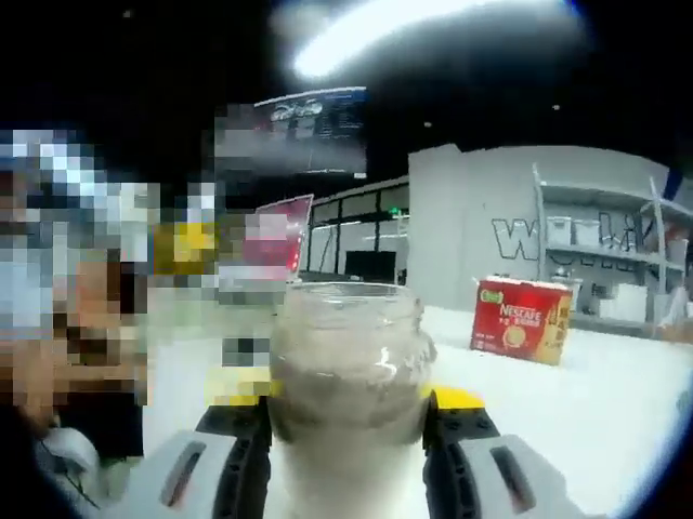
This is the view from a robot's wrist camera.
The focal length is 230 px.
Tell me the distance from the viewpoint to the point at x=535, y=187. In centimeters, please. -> 182.4 cm
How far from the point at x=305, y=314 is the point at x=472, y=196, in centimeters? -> 299.9 cm
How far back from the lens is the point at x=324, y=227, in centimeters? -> 485.7 cm
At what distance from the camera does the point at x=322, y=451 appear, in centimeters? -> 7.2 cm
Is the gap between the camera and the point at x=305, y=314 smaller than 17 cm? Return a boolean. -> True
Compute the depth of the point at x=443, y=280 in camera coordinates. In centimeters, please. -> 257.1 cm
